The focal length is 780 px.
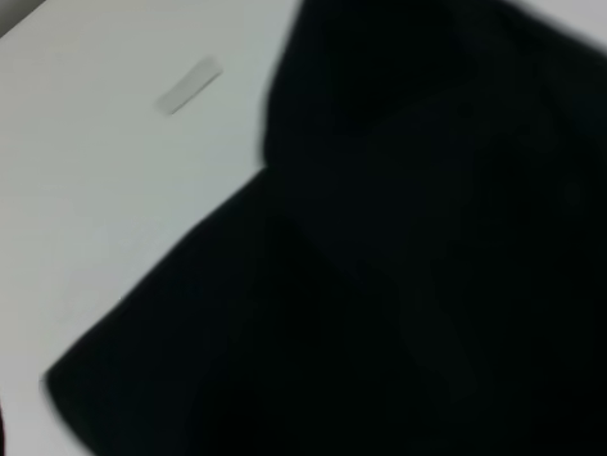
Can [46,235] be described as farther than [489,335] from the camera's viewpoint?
Yes

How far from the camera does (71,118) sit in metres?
0.34

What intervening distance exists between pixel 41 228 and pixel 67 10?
0.447 ft

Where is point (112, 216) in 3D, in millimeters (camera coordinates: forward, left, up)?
(301, 74, 4)

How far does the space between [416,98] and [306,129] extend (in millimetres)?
41

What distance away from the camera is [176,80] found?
334mm

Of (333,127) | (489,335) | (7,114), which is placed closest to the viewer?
(489,335)

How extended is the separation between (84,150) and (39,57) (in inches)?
3.05

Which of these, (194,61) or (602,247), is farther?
(194,61)

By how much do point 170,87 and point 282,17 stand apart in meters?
0.06

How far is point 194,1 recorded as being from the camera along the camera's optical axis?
0.36 m

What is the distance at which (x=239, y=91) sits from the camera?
12.48 inches

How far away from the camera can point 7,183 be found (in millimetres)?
331

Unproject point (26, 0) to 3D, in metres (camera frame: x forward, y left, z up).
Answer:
(0.409, 0.147, 0.121)

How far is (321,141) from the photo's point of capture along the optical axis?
277mm

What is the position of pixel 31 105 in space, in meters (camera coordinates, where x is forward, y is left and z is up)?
(0.356, 0.125, 0.056)

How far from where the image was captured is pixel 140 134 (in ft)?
1.06

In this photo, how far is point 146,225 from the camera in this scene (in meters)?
0.29

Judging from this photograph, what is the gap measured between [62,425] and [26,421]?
0.01 metres

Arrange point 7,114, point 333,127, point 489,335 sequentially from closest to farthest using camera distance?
point 489,335, point 333,127, point 7,114

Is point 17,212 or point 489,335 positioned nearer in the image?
point 489,335

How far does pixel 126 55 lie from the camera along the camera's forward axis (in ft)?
1.16

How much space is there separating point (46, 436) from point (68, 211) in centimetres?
9.2
